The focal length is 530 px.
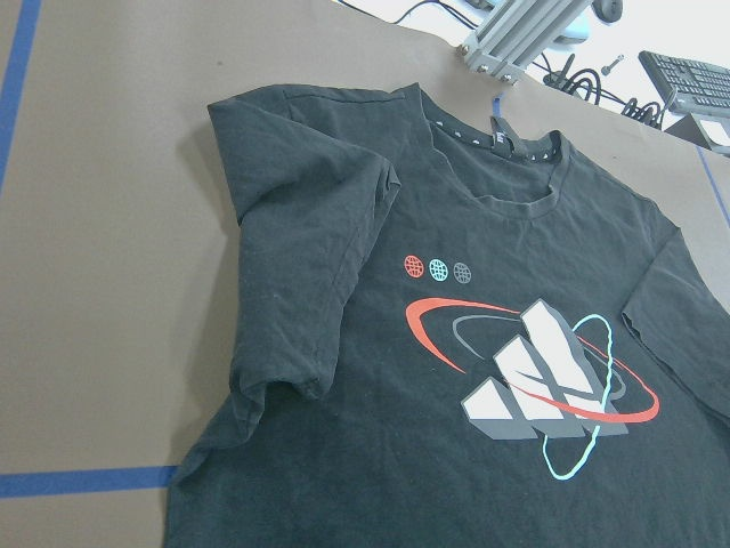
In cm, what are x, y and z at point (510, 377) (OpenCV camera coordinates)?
(10.9, 7.5, 39.9)

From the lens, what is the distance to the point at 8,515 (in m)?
0.23

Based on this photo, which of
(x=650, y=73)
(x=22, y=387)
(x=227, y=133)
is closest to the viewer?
(x=22, y=387)

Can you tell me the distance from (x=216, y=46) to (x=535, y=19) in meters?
0.29

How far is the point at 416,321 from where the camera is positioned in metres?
0.38

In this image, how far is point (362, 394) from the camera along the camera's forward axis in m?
0.33

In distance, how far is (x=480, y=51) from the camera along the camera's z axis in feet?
1.72

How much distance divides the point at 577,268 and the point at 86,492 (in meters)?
0.42

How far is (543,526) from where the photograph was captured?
35.7cm

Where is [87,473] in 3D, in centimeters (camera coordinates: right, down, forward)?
(-13.1, 9.2, 24.9)

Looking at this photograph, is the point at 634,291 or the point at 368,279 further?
the point at 634,291

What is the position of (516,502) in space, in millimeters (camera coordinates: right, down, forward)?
(101, 151, 355)

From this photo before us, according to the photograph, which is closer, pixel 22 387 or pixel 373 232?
pixel 22 387

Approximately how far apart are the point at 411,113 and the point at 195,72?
18.0 centimetres

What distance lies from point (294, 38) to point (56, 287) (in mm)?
285

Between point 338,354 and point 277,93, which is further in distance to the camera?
point 277,93

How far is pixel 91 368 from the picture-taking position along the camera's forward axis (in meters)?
0.27

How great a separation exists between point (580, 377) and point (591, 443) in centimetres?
5.3

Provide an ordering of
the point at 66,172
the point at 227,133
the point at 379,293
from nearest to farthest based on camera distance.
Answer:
the point at 66,172 < the point at 227,133 < the point at 379,293

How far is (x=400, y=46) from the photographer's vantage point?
51.0cm

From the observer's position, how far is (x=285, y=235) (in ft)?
1.08

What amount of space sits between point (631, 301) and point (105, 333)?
448mm

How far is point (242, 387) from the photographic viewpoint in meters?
0.26
